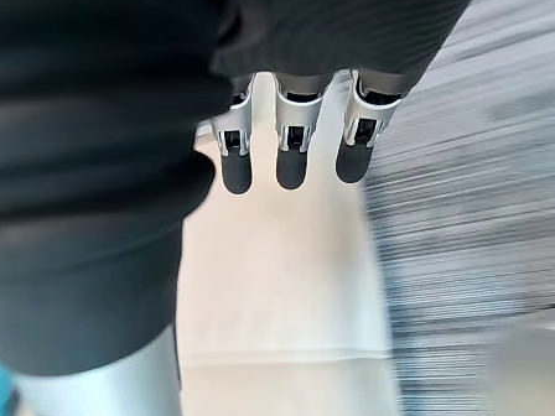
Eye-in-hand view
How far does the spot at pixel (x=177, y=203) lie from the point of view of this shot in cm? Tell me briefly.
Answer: Roughly 5.7 centimetres.
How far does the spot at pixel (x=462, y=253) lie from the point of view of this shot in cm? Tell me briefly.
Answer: Roughly 57.5 centimetres.
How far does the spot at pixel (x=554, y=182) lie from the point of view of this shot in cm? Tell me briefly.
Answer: Roughly 54.9 centimetres.
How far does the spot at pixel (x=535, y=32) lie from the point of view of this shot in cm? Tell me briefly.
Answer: Roughly 61.3 centimetres.
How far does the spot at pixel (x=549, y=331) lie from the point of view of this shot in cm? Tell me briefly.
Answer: Roughly 50.6 centimetres.
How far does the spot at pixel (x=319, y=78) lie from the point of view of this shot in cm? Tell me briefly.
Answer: Roughly 12.6 centimetres.
